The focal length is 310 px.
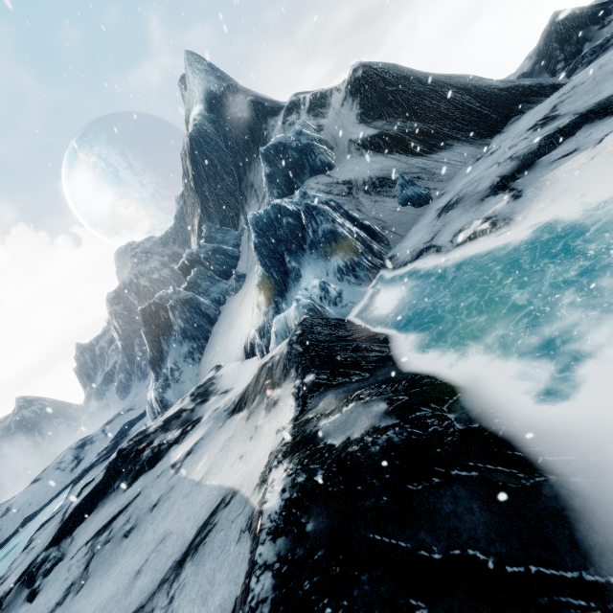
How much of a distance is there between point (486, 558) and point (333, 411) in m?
2.88

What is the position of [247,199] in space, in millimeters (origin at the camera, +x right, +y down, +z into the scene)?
(-6420, -11640, 33406)

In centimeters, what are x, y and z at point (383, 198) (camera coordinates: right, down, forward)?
(430, -600, 1708)

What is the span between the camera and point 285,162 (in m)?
22.2

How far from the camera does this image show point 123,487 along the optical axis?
10.1m

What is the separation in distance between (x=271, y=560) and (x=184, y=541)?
11.1 ft

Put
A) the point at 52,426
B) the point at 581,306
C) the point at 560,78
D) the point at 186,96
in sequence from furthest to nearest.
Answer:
the point at 52,426 → the point at 186,96 → the point at 560,78 → the point at 581,306

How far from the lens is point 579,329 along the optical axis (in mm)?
4059

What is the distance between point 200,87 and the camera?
4259 cm

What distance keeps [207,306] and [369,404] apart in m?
22.4

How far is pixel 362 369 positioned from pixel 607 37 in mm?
27610

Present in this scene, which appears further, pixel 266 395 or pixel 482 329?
pixel 266 395

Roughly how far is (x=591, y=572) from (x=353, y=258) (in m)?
12.0

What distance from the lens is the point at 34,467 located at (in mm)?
69312

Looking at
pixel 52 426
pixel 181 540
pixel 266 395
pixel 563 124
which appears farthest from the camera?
pixel 52 426

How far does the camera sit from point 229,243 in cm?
3244

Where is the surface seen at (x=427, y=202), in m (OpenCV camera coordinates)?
(6.08, -5.21, 15.38)

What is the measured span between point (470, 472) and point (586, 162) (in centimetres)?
849

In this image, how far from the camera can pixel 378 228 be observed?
1552cm

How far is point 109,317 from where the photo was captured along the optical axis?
68.1 m

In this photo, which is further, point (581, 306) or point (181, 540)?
point (181, 540)

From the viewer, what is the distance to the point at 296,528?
122 inches

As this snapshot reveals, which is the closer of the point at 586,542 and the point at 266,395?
the point at 586,542
